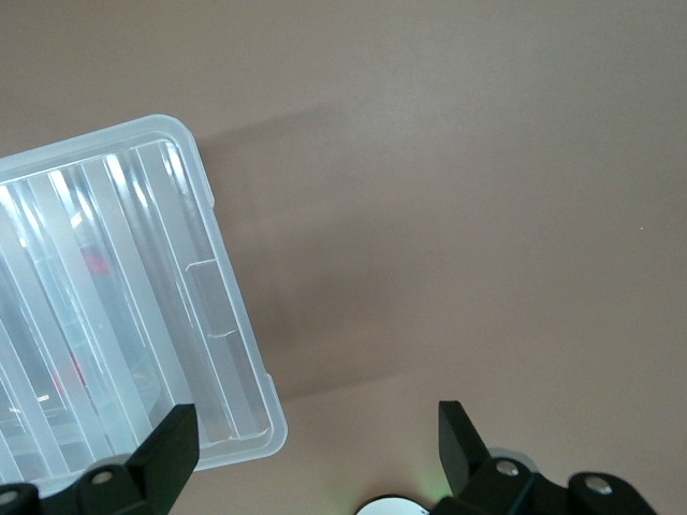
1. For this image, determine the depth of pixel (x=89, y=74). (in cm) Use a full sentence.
The distance between the lens and pixel (x=89, y=74) is 56.6 cm.
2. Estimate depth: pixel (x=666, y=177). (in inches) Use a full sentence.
The estimated depth of pixel (x=666, y=177) from the camera is 22.7 in.
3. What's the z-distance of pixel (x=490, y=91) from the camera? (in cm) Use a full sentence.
Pixel (x=490, y=91) is at a depth of 55.8 cm.
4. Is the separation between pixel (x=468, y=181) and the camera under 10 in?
No.
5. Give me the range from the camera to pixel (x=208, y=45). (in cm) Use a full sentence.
Seen from the camera, pixel (x=208, y=45) lies at a depth of 55.4 cm.
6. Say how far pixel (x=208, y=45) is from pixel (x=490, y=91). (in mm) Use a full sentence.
The actual distance between pixel (x=208, y=45) and pixel (x=490, y=91) is close to 384 mm.
